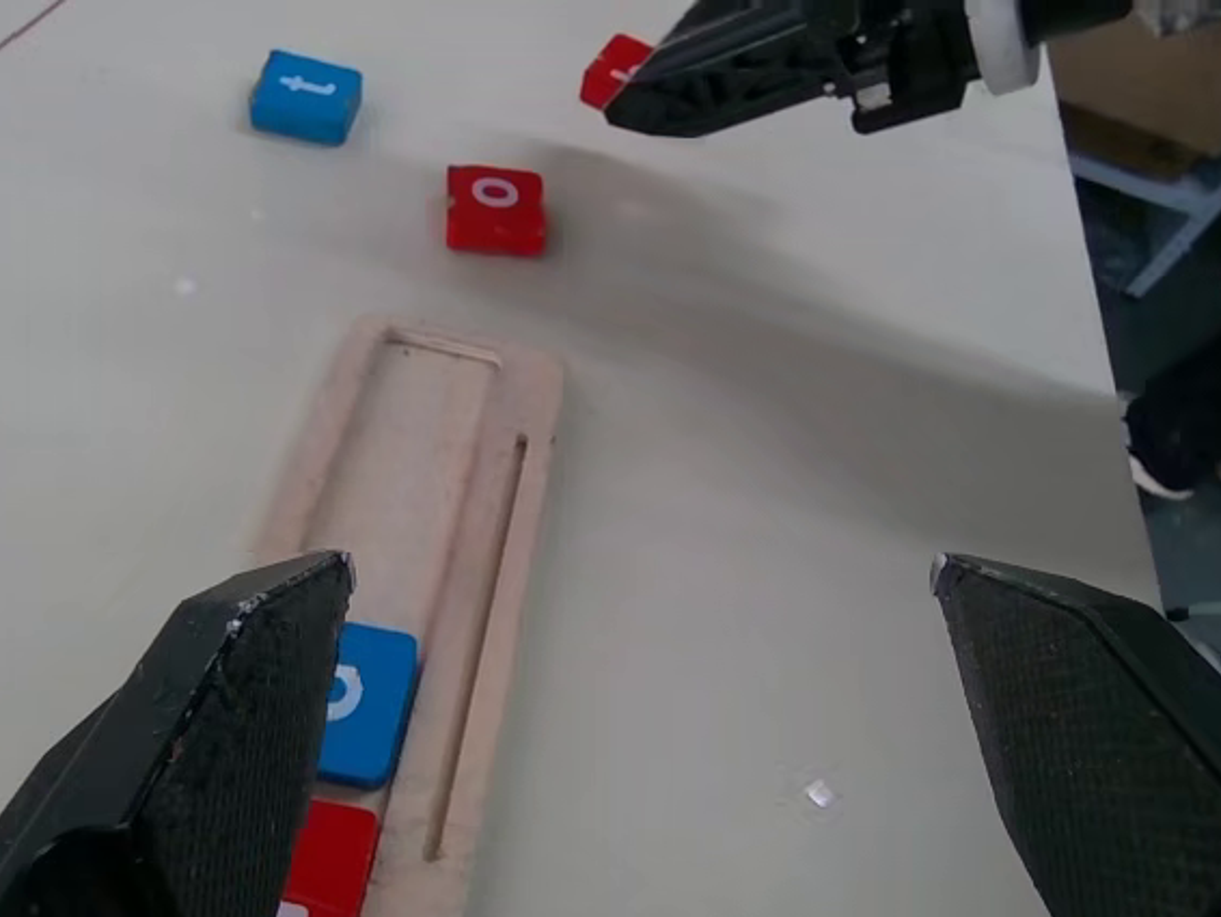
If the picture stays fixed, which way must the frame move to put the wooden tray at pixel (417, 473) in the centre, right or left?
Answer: Left.
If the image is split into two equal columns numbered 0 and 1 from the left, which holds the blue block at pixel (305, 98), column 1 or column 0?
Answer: Column 0.
